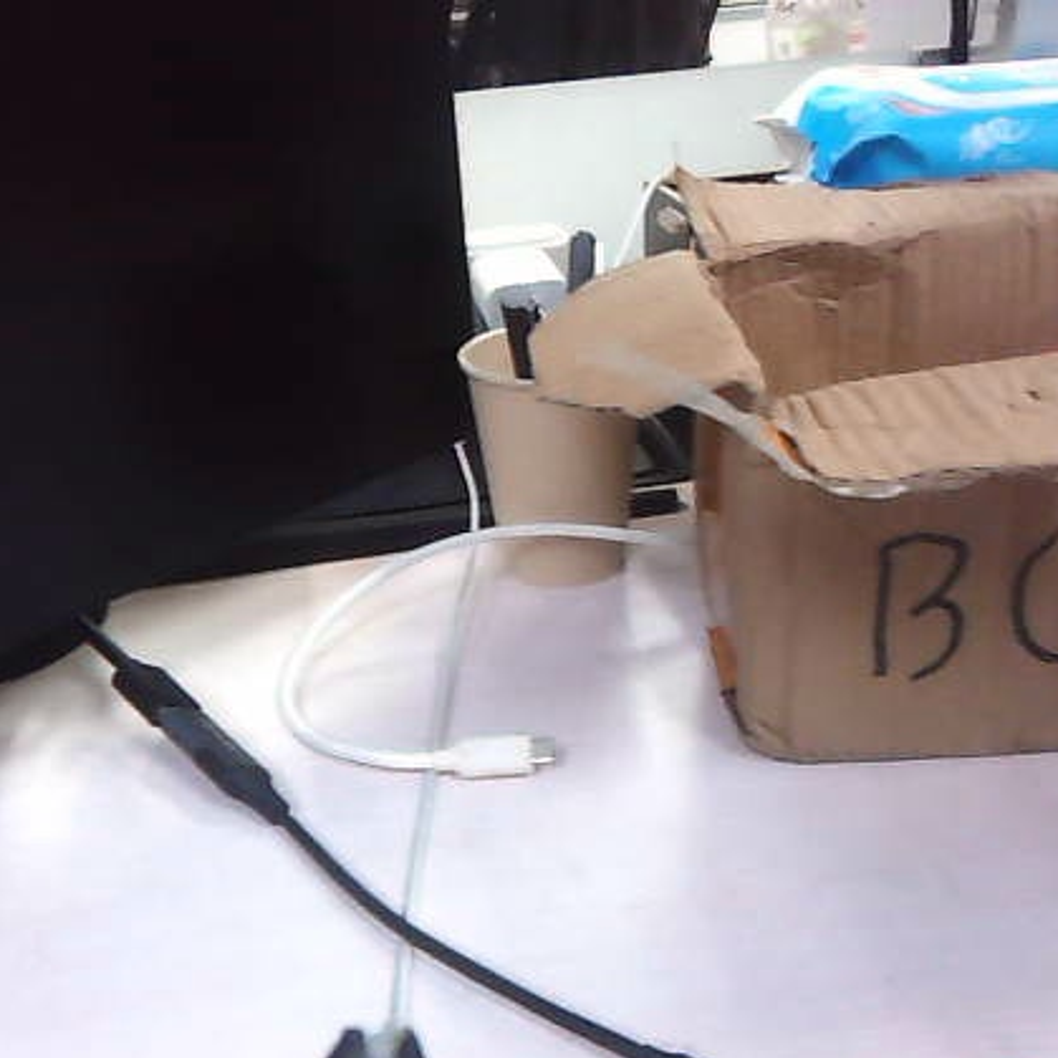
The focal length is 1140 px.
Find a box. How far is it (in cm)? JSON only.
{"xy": [988, 516], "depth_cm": 32.6}
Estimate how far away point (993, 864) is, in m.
0.322
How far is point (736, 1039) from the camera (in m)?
0.277
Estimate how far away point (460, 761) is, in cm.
37.3
